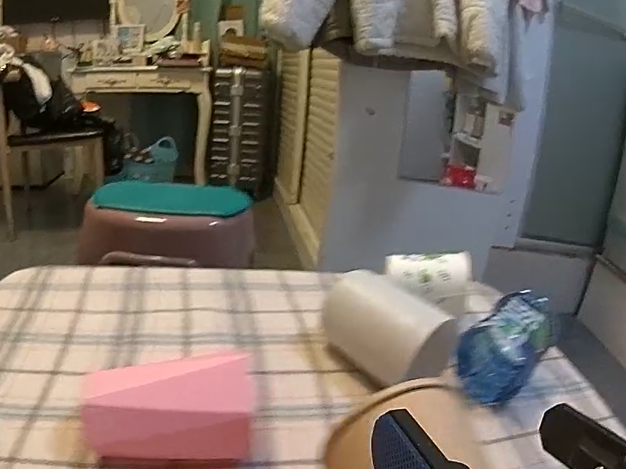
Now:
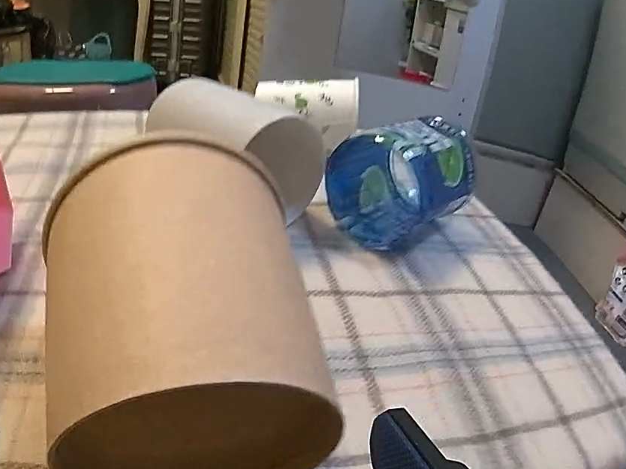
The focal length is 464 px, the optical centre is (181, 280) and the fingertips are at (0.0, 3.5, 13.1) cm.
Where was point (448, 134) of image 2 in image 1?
[539, 308]
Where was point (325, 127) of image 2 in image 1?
[443, 300]
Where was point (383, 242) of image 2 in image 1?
[490, 397]
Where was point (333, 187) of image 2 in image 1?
[457, 355]
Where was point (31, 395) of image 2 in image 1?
out of view
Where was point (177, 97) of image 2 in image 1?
[349, 297]
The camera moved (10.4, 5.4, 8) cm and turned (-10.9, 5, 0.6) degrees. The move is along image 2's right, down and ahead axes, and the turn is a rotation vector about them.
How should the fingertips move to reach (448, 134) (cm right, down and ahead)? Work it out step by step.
Same point in image 1: (539, 308)
Lens distortion: too large to triangulate
Estimated depth ≈ 24.9 cm
Right of the camera ≈ 17.0 cm
Down from the camera ≈ -9.3 cm
Offset = (right, down, depth) − fingertips = (17.0, -9.3, 24.9) − (0.0, 3.5, 13.1) = (17.0, -12.8, 11.8) cm
If I closed now, would that point be between the fingertips? no
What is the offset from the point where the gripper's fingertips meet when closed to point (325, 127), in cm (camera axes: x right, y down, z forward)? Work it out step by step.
Same point in image 1: (443, 300)
Lens distortion: too large to triangulate
Estimated depth ≈ 32.2 cm
Right of the camera ≈ 10.8 cm
Down from the camera ≈ -11.4 cm
Offset = (right, down, depth) − fingertips = (10.8, -11.4, 32.2) − (0.0, 3.5, 13.1) = (10.8, -14.9, 19.1) cm
If I closed now, would that point be between the fingertips? no
